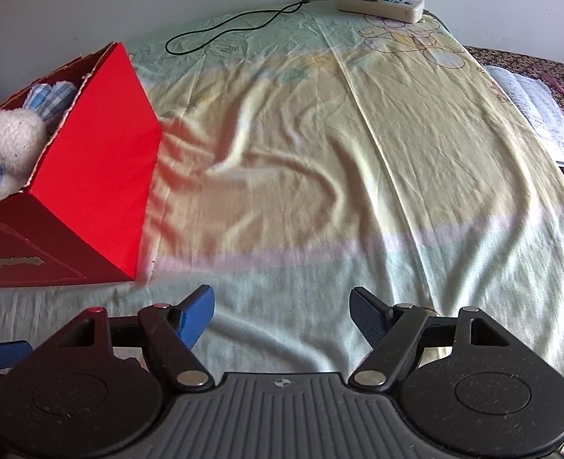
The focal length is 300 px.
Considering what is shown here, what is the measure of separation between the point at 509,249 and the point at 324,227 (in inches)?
6.34

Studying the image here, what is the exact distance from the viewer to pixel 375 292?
0.205 m

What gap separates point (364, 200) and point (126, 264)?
0.204m

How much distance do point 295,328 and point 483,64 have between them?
75.4 cm

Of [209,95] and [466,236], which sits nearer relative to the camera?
[466,236]

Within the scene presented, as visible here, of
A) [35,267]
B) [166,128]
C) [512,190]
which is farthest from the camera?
[166,128]

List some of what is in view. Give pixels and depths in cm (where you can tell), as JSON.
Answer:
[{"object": "white plush animal", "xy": [6, 143]}, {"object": "red cardboard box", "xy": [92, 179], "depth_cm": 18.9}, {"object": "power strip", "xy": [384, 3], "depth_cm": 40.6}]

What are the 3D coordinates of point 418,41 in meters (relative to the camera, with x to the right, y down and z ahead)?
(0.217, -0.295, 0.377)

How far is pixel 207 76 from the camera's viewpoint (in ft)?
1.257

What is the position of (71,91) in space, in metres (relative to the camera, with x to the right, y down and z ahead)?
(-0.204, -0.130, 0.218)

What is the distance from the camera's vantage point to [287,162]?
0.276 m

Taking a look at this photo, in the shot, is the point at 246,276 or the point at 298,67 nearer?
the point at 246,276

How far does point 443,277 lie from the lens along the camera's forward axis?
202 mm

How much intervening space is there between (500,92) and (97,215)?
479 mm

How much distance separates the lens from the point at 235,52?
412mm

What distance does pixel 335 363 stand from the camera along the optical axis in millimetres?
184

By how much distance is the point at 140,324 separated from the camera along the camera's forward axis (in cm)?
8.4

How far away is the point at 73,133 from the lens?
165 mm
